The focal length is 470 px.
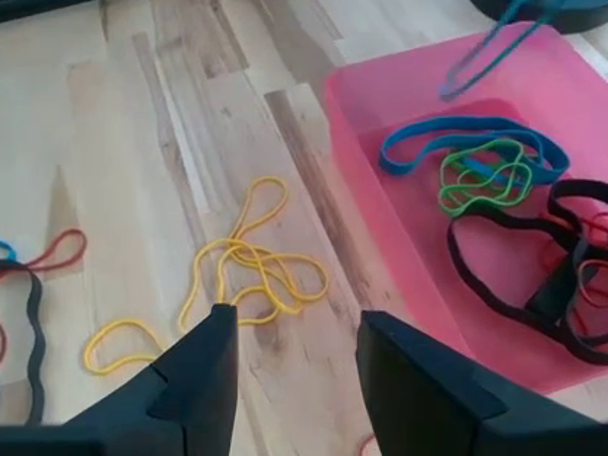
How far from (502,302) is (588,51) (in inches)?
11.65

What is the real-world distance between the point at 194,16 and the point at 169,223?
0.863 feet

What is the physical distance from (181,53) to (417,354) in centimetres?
45.7

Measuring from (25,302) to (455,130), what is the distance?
36.2 centimetres

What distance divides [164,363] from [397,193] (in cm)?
32.0

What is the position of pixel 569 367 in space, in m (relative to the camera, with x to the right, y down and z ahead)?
(0.163, 0.087, 0.305)

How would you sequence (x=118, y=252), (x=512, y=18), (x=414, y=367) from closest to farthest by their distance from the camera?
1. (x=414, y=367)
2. (x=118, y=252)
3. (x=512, y=18)

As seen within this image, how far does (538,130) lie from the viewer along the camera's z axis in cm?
41.1

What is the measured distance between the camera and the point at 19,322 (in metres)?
0.312

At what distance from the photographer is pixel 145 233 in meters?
0.353

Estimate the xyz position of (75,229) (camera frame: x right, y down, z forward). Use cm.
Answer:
(-17.9, 0.1, 35.5)

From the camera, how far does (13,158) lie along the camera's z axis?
0.392 m

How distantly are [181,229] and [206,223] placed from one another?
0.064 ft

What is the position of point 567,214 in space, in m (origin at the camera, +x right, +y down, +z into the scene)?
(0.180, -0.009, 0.342)

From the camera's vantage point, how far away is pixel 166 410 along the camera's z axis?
0.059 metres

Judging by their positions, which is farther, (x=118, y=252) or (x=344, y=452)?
(x=118, y=252)

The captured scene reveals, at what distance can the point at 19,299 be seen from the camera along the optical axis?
322mm

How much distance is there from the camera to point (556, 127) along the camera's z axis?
1.339 feet

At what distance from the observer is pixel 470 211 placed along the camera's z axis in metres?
0.362

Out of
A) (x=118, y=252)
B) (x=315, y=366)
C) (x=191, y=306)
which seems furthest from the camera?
(x=118, y=252)

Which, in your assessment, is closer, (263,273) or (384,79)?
(263,273)

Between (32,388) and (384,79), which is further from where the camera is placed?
(384,79)

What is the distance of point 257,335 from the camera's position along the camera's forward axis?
1.025 ft
